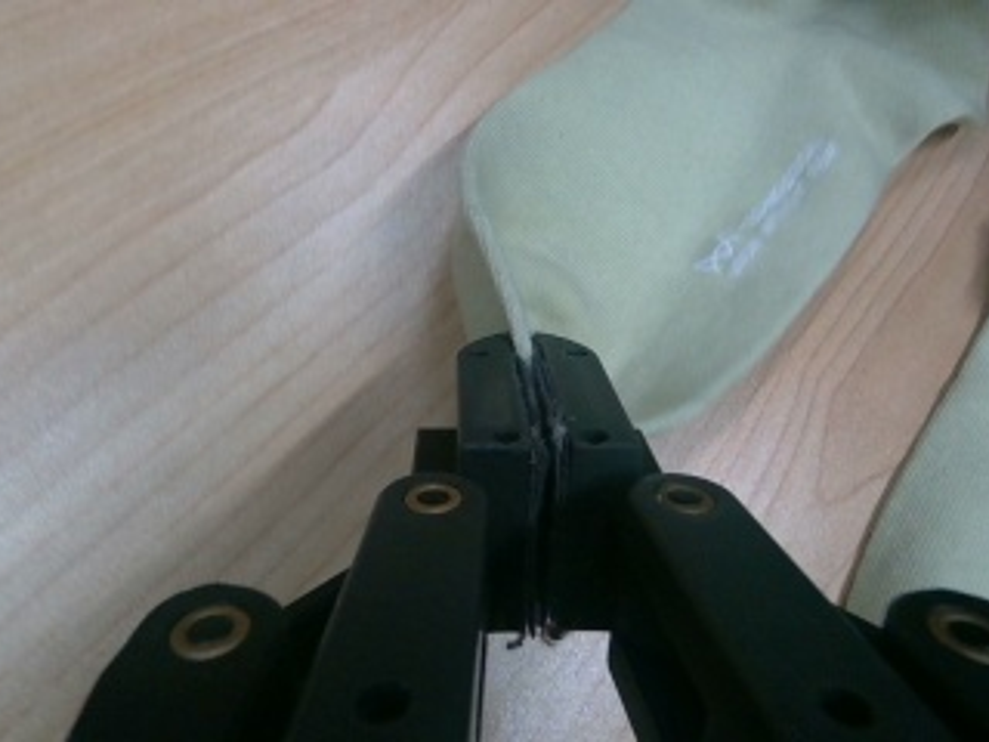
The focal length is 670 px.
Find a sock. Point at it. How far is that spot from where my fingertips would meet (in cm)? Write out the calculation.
Where the fingertips would meet: pixel (514, 416), depth ≈ 11.4 cm
Sock: pixel (678, 168), depth ≈ 14.4 cm
Forward = object depth - fingertip depth = 14.4 - 11.4 = 3.0 cm
Right of the fingertips ≈ 3.8 cm
Down from the fingertips ≈ -5.1 cm
Distance = sqrt(forward^2 + right^2 + down^2) = sqrt(3.0^2 + 3.8^2 + (-5.1)^2) = 7.0 cm
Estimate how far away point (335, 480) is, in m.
0.114
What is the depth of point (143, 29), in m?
0.136
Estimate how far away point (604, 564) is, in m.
0.079
